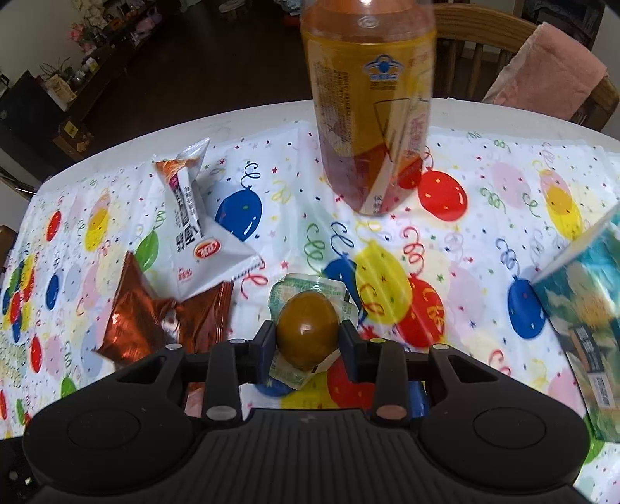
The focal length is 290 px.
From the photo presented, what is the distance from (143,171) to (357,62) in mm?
276

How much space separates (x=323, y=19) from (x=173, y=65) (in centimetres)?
248.6

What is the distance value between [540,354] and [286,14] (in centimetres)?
238.9

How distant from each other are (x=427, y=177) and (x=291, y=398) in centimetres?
19.5

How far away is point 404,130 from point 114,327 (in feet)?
0.699

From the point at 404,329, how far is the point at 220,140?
9.63 inches

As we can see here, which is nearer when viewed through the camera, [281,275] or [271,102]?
[281,275]

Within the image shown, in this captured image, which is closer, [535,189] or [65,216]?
[535,189]

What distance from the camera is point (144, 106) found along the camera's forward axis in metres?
1.604

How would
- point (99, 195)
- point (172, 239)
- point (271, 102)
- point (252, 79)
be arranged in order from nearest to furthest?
1. point (172, 239)
2. point (99, 195)
3. point (271, 102)
4. point (252, 79)

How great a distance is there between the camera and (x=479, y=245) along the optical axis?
187 mm

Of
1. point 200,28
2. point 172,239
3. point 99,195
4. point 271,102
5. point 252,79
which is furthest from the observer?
point 200,28

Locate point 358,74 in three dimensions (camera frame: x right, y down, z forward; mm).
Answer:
(22, -79, 105)

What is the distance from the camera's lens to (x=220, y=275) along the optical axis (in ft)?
0.666

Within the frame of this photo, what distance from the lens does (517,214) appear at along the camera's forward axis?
188 mm

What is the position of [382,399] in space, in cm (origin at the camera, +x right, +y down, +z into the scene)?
(1.8, 3.4, 6.2)

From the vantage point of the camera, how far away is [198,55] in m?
1.748

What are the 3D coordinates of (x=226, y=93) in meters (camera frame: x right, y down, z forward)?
(-0.452, -0.935, 1.420)

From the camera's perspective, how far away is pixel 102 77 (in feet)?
5.680

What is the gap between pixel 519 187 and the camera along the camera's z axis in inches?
7.70

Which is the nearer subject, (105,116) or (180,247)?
(180,247)

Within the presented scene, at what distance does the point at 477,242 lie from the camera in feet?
0.616

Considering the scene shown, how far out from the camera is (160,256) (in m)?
0.234
